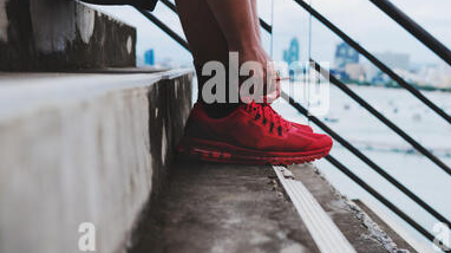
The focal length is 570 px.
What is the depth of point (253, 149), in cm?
108.6
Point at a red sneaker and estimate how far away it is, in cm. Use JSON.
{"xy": [250, 137], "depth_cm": 108.1}
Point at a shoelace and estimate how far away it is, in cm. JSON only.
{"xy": [268, 116], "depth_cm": 110.7}
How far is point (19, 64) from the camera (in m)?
0.922
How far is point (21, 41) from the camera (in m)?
0.929
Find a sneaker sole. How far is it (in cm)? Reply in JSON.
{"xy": [246, 154], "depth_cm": 108.7}
